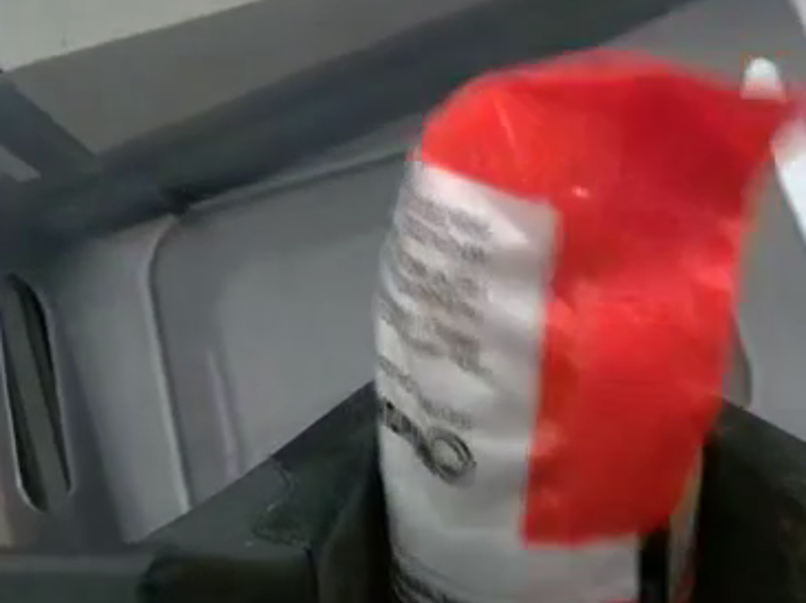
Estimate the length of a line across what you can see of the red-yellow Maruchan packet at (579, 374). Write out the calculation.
Actual size: about 3.5 cm
Opposite edges: (379, 337), (718, 401)
Size in the image = sqrt((718 - 379)^2 + (401 - 337)^2) = 345 px
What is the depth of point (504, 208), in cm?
6.6
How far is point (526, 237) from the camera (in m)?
0.066
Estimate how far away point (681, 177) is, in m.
0.067
